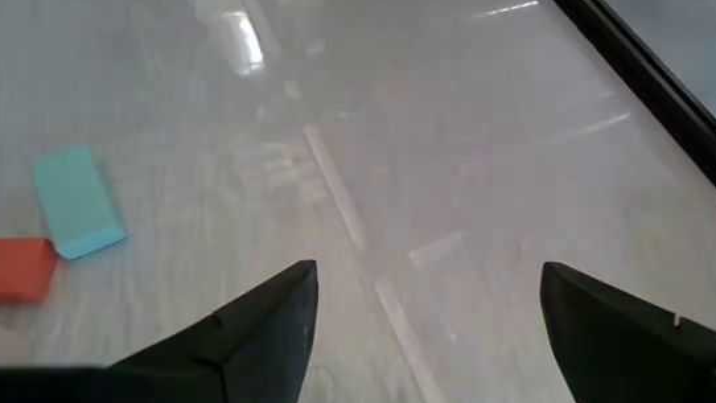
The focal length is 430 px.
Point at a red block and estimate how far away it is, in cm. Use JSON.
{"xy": [3, 268], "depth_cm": 20.8}
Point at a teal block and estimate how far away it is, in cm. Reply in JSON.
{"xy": [78, 201], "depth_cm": 22.8}
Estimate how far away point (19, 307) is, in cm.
21.4
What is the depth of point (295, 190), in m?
0.262
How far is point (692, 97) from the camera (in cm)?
32.0
